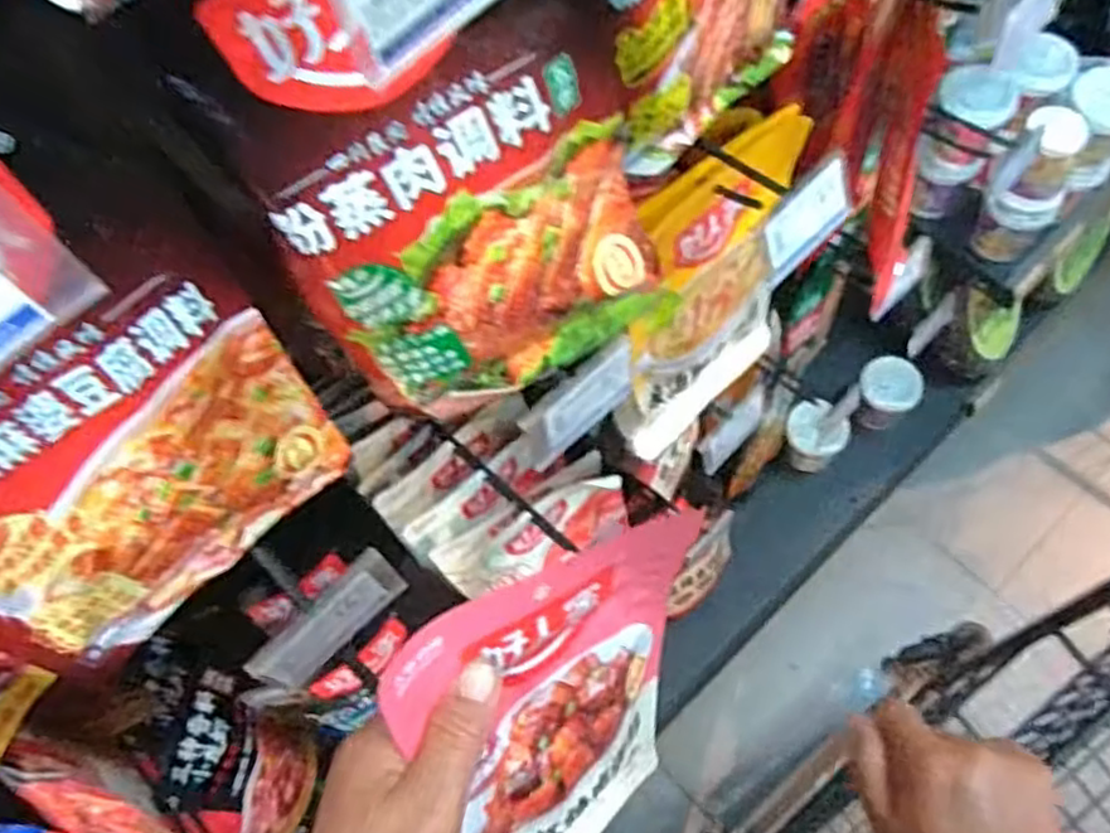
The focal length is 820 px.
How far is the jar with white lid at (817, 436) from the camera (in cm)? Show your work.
Endpoints: (816, 399), (816, 473)
Actual span: about 11.2 cm
Span in pixels = 473 - 399 = 74 px
Distance from the camera = focal length * actual span / span in pixels = 820 * 11.2 / 74 = 124.1 cm
